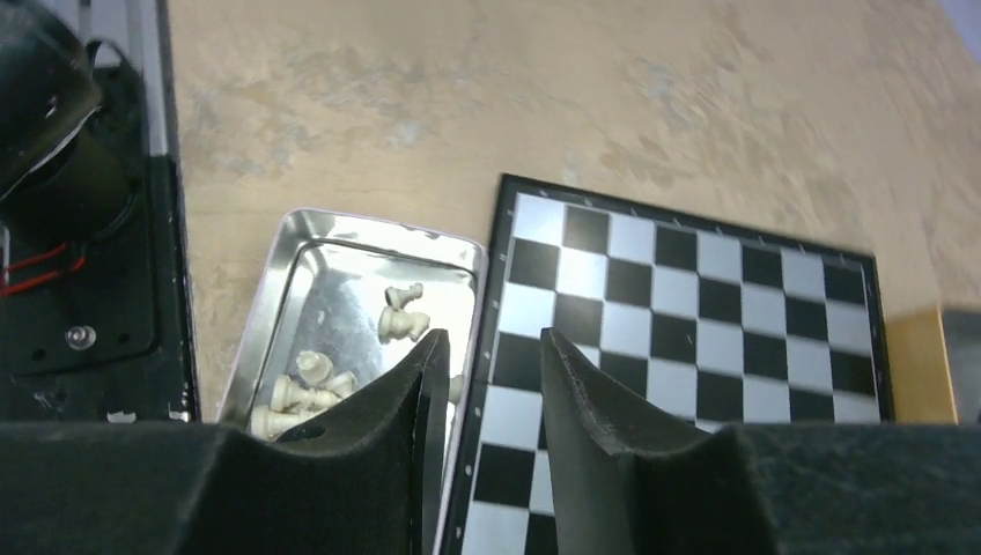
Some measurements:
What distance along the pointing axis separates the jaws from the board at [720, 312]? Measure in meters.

About 0.109 meters

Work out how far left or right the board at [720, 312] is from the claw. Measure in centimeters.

14.6 centimeters right

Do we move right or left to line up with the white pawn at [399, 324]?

Left

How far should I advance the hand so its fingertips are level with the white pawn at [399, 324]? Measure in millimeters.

About 87 millimeters

